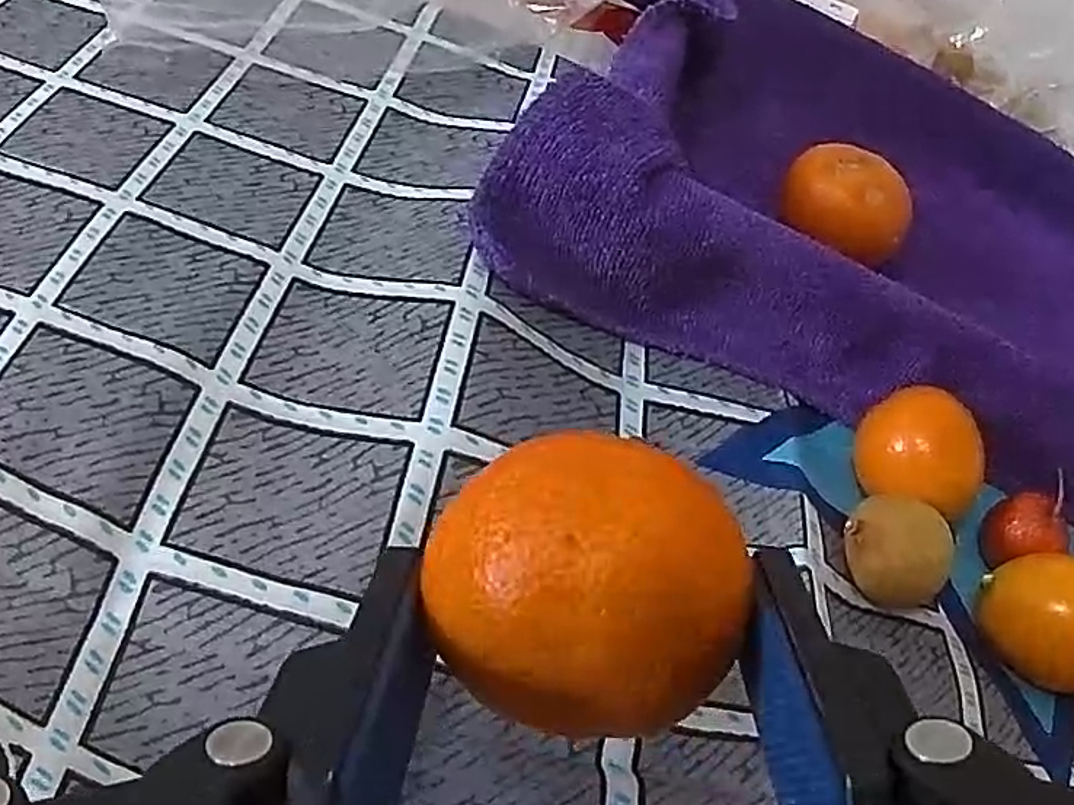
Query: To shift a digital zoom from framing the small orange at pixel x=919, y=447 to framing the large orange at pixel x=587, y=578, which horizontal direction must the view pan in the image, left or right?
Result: left
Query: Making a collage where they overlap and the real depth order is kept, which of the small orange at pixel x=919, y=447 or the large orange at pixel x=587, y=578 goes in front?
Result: the large orange
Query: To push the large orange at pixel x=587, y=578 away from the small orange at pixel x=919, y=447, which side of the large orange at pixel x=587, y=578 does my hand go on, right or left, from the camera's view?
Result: right
